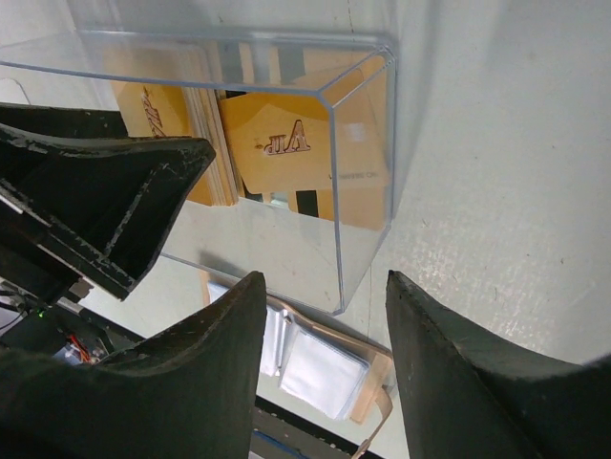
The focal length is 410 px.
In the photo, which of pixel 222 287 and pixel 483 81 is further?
pixel 222 287

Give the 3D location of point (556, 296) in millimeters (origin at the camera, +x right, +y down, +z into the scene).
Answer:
(118, 32, 185)

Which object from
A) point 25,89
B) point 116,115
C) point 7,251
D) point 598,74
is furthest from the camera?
point 25,89

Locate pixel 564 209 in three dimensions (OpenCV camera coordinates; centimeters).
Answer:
(10.6, -0.8, 16.2)

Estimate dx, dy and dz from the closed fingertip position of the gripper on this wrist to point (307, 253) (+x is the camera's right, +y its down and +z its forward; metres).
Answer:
(-0.006, -0.003, 0.104)

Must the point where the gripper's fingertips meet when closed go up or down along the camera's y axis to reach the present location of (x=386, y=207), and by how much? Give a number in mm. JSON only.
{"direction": "up", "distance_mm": 29}

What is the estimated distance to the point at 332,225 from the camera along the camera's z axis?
0.230m

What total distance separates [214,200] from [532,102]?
0.168 m

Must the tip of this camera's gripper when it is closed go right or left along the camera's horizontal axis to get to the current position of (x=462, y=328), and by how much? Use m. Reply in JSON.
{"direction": "right", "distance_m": 0.028}

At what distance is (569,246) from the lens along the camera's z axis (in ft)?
0.554

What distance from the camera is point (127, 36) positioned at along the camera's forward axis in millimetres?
222

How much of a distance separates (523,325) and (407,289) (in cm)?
12.2

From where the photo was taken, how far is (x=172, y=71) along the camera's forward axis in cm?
17.1

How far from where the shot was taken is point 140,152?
175 millimetres

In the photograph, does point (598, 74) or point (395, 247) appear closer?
point (598, 74)

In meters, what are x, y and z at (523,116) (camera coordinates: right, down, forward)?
(0.082, -0.043, 0.150)

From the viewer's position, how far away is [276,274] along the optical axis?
0.925 feet

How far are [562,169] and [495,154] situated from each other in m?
0.025

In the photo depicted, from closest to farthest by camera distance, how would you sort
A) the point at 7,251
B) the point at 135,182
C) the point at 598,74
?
the point at 598,74 → the point at 7,251 → the point at 135,182

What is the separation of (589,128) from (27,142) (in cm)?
19.0

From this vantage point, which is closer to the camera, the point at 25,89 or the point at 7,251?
the point at 7,251

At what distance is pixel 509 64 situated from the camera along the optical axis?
0.142 meters

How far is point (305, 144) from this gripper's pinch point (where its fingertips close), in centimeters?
7.8

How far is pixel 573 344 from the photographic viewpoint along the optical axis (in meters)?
0.195

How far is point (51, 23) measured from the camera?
0.249 metres

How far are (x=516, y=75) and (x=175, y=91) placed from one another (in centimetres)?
15.4

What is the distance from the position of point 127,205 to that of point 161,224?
19 mm
